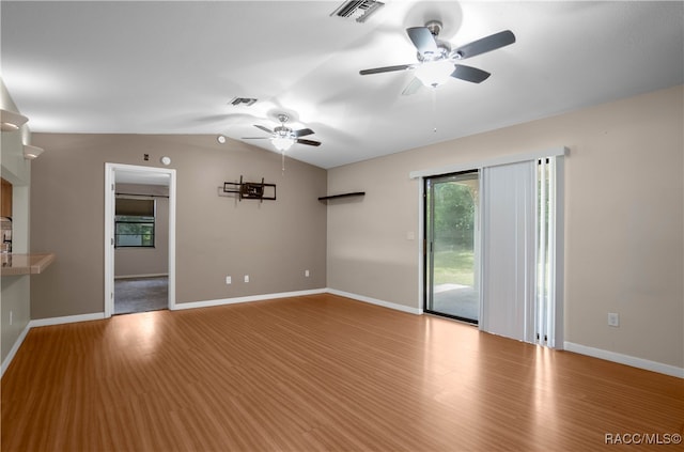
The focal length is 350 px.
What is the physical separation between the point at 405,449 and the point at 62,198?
5193mm

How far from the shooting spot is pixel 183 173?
569 centimetres

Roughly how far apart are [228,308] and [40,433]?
3.52 meters

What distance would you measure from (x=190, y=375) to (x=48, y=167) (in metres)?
3.65

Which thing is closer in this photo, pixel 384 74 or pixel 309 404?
pixel 309 404

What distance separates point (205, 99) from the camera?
13.1 ft

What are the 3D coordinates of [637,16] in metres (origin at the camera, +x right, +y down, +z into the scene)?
(1.95, -1.38, 2.34)

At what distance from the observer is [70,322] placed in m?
4.77

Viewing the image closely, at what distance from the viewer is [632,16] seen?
235 centimetres

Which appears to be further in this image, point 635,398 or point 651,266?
point 651,266

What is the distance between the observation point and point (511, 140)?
4320mm

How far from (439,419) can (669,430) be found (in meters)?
1.44

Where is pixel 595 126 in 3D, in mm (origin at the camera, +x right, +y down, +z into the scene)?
(2586, -1013, 3617)

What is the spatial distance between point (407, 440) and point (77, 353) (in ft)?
11.2

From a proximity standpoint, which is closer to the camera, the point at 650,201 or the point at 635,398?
the point at 635,398

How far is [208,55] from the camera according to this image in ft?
9.55

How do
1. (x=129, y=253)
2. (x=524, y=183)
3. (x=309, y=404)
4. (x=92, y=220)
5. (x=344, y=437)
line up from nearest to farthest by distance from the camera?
(x=344, y=437) < (x=309, y=404) < (x=524, y=183) < (x=92, y=220) < (x=129, y=253)

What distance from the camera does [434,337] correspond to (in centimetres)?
425

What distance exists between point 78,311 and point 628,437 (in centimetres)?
599

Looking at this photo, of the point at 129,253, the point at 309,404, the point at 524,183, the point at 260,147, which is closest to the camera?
the point at 309,404

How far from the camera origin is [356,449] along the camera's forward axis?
6.74ft

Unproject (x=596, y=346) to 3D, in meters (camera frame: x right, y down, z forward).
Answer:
(2.56, 1.21, 3.56)

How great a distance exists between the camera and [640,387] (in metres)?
2.88
